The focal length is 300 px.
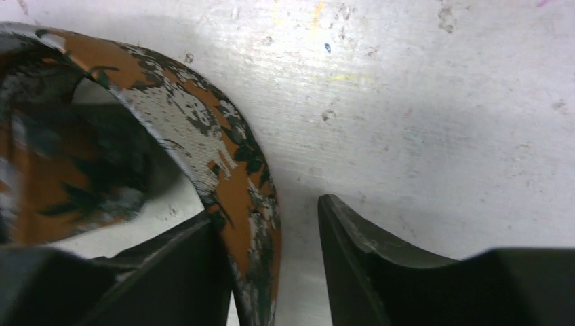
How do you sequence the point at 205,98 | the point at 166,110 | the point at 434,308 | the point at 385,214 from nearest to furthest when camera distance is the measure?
the point at 434,308, the point at 166,110, the point at 205,98, the point at 385,214

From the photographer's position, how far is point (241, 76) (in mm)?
148

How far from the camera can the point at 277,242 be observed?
0.146 metres

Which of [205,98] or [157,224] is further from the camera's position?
[157,224]

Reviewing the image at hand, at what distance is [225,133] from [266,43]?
54mm

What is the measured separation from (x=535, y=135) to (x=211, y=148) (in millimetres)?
136

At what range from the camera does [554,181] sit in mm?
127

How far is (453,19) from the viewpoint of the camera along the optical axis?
0.124 m

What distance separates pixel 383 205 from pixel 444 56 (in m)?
0.073

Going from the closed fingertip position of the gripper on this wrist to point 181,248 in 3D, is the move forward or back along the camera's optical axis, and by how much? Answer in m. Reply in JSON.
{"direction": "back", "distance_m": 0.070}

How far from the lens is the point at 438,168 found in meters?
0.137

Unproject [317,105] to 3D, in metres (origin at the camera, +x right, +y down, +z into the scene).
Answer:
(0.016, -0.028, 0.143)

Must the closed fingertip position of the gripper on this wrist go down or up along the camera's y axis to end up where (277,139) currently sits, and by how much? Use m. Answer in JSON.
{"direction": "up", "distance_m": 0.030}

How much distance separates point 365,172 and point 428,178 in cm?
2.9

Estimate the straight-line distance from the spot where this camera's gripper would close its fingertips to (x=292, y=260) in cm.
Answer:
3.8

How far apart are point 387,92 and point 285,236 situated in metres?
0.089

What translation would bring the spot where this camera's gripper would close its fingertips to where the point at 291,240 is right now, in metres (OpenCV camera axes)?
(0.006, 0.024, 0.010)

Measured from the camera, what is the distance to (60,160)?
0.398 feet

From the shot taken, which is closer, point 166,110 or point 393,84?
point 166,110

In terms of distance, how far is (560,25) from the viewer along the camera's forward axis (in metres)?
0.117

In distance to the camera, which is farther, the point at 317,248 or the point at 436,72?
the point at 317,248

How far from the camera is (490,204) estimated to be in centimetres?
13.5

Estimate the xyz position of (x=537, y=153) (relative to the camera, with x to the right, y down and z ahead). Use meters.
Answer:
(0.110, -0.004, 0.127)

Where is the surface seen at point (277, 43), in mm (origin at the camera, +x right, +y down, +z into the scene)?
(-4, -57, 141)

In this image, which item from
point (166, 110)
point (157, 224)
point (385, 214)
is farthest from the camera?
point (157, 224)

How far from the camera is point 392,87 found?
13.4 cm

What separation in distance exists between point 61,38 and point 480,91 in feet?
0.520
